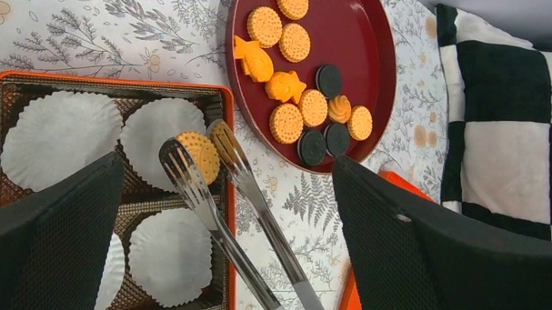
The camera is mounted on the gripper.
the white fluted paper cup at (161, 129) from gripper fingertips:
9.6in
